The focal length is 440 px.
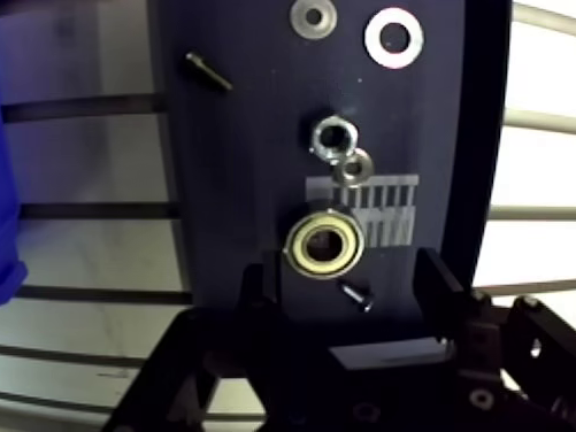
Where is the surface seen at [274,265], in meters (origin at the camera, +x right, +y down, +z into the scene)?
(-0.006, 0.023, 0.201)

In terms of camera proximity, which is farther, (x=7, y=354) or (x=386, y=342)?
(x=7, y=354)

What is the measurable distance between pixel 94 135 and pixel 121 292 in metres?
0.088

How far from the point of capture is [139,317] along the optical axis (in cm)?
22.3

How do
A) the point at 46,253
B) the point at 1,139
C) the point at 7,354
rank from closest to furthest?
the point at 1,139
the point at 46,253
the point at 7,354

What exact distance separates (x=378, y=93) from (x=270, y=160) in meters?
0.052

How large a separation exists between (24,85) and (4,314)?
13.9cm

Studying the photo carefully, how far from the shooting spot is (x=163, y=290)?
216 millimetres

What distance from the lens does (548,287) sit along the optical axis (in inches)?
9.41

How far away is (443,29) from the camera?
16.1 cm

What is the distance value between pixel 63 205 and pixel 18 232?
1.24 inches

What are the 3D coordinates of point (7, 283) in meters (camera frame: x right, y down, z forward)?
(-0.126, 0.030, 0.168)

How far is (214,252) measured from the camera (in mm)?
199

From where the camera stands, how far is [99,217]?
197 millimetres

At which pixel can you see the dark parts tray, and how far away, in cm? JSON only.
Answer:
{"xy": [236, 151], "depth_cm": 17.9}

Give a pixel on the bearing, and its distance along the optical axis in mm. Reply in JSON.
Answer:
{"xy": [324, 244], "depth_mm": 198}

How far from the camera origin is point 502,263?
0.732 ft

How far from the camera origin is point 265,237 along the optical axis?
7.77 inches
